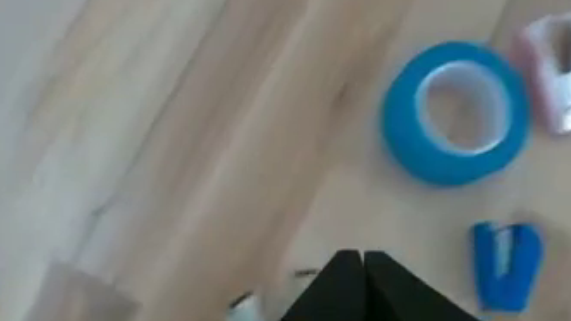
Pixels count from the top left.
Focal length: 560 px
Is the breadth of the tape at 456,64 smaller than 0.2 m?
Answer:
yes
